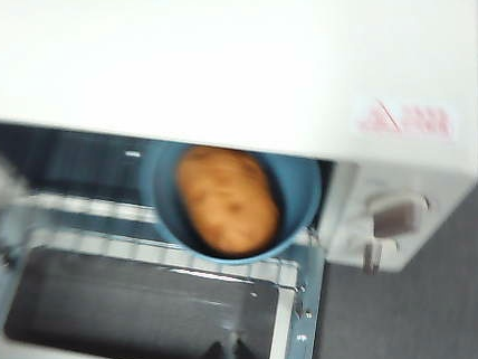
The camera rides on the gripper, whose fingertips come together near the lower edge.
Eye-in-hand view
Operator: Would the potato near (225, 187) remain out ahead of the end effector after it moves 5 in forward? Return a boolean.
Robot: true
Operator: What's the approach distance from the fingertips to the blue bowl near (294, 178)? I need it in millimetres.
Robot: About 237 mm along the axis.
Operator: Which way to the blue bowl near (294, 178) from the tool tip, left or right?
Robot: From what I can see, right.
